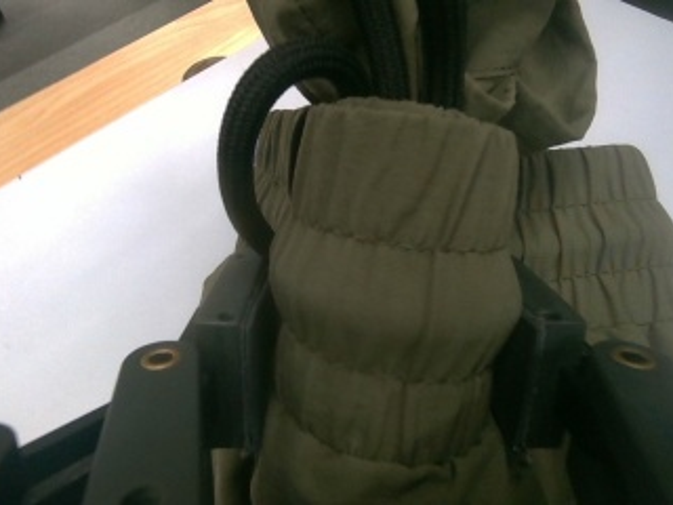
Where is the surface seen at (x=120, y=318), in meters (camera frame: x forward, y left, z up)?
(0.216, 0.104, -0.032)

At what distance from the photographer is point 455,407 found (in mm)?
73

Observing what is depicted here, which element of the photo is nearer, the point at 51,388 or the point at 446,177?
the point at 446,177

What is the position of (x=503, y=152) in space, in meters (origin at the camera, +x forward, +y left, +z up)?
(0.074, -0.027, 0.016)

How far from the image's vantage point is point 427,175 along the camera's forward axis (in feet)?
0.22

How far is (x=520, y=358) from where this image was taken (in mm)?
76

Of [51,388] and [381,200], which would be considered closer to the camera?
[381,200]

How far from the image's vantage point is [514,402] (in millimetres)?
77

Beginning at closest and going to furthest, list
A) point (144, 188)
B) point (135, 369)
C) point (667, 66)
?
point (135, 369) → point (144, 188) → point (667, 66)

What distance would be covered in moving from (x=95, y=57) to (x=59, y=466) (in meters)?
1.50

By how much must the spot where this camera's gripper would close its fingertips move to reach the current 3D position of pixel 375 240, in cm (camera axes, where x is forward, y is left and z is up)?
(-4.2, 0.1, 0.8)

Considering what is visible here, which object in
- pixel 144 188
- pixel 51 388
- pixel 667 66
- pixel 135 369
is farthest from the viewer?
pixel 667 66

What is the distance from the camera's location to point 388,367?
0.07 metres

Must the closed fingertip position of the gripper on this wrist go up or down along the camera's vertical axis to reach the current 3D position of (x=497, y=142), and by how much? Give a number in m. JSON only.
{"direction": "up", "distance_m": 0.024}

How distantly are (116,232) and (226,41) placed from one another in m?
0.20

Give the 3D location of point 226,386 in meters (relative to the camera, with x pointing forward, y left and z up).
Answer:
(0.074, 0.018, -0.022)

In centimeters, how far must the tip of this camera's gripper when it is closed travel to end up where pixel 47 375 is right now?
17.2

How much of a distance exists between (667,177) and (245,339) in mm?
275

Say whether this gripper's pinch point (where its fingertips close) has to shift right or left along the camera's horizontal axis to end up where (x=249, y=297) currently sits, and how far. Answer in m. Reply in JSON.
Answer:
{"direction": "left", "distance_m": 0.023}

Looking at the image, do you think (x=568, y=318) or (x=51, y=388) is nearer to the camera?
(x=568, y=318)

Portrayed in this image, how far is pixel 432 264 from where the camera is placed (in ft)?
0.23

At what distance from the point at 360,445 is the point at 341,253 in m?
0.03

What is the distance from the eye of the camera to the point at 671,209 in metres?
0.24

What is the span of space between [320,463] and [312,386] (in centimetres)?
1.2

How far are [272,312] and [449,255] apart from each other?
34 mm

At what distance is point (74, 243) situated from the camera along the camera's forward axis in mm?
238

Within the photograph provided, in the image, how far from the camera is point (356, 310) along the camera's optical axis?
68 mm
